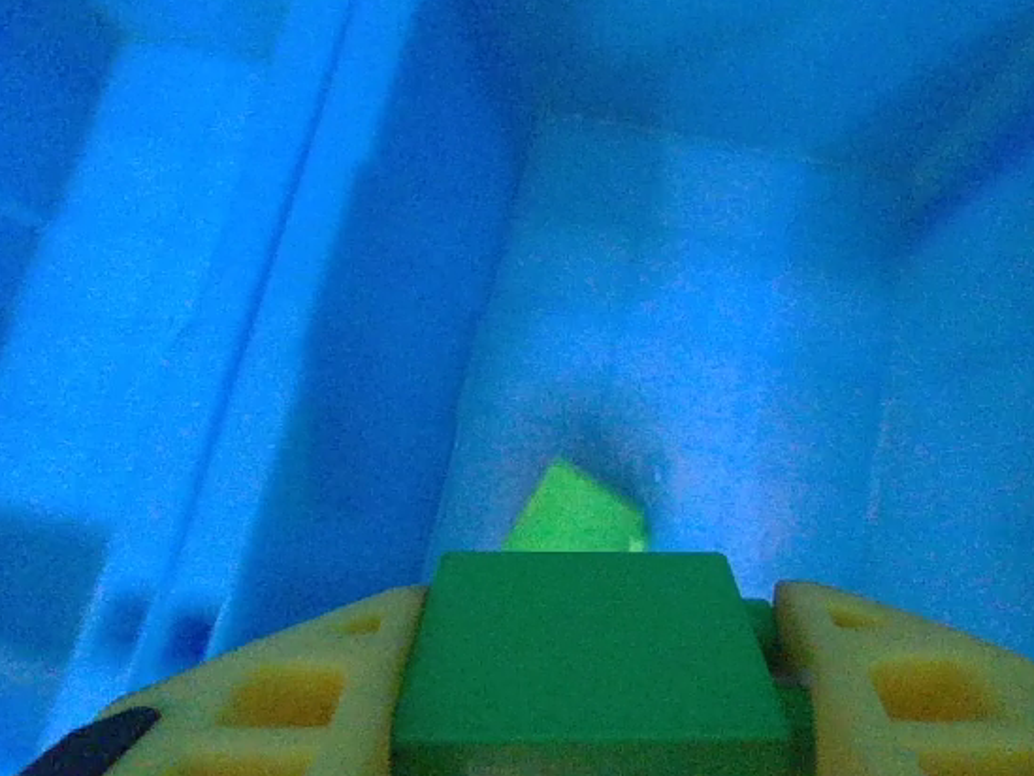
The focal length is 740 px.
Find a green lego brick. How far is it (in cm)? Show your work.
Location: (567, 673)
Edge pixels: (405, 674), (769, 674)
Size in the image = 769 − 405 = 364 px
True size ≈ 3.7 cm
Distance = focal length × true size / size in the image = 740 × 3.7 / 364 = 7.5 cm
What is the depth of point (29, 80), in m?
0.23
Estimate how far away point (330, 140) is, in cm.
12.7
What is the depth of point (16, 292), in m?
0.24
